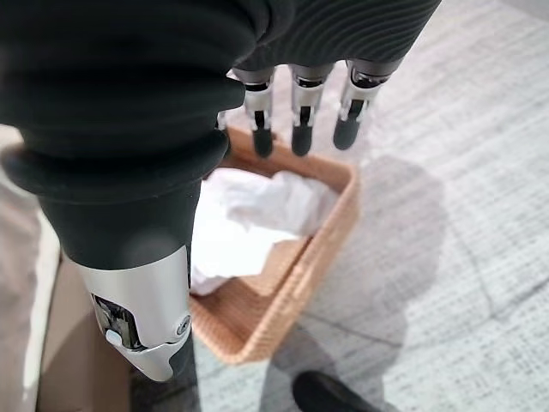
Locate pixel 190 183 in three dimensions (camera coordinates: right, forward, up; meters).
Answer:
(-0.019, 0.074, 0.010)

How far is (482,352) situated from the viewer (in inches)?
15.00

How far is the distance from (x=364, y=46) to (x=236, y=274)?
1.260ft

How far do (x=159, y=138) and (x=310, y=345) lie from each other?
0.470m

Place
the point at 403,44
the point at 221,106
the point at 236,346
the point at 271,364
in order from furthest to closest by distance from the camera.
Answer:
the point at 271,364 > the point at 236,346 > the point at 403,44 > the point at 221,106

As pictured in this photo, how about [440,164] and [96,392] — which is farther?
[440,164]

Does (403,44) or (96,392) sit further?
(96,392)

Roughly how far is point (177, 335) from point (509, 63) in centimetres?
78.0

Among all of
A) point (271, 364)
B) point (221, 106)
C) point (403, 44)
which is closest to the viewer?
point (221, 106)

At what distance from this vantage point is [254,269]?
0.439 meters

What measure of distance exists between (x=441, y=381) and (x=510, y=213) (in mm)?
288

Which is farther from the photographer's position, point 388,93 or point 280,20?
point 388,93

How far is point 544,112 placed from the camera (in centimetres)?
48.3

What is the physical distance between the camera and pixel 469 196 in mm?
469

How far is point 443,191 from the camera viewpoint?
0.486 metres

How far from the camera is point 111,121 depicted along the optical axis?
0.179 ft

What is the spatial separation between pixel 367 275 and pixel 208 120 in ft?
1.524

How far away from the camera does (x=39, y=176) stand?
58 mm

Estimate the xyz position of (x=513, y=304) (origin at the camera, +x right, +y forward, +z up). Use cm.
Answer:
(36.6, 39.2, -12.4)

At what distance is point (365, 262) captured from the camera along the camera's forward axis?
48.2cm

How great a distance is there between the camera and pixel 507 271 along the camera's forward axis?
1.344 ft

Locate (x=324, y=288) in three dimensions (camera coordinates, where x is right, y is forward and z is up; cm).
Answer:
(11.3, 48.7, -12.5)

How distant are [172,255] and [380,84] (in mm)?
123
